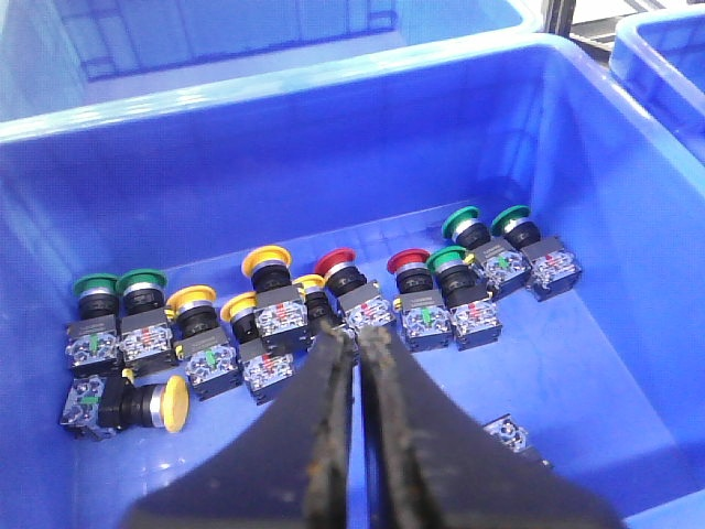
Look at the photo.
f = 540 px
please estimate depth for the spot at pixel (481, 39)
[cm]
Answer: ~41.0 cm
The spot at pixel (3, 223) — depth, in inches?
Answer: ~14.0 in
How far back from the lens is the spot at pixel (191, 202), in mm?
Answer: ~422 mm
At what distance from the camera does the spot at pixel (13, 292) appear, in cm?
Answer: ~34.7 cm
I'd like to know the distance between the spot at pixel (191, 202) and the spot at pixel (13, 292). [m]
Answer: ~0.133 m
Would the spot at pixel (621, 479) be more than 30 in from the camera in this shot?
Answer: no
